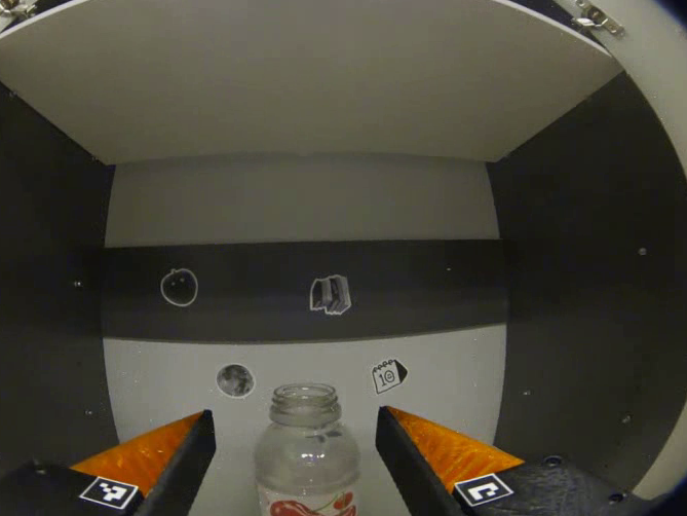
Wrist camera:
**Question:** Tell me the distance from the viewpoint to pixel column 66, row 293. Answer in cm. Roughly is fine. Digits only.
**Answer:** 22

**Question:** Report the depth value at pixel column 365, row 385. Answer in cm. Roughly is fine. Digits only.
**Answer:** 33

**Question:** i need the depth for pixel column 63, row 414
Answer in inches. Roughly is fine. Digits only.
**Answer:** 7

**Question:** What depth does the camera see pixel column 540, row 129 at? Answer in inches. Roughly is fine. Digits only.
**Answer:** 11

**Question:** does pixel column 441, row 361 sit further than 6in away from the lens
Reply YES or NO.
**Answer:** YES

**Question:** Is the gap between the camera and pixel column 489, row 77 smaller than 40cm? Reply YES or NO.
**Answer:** YES

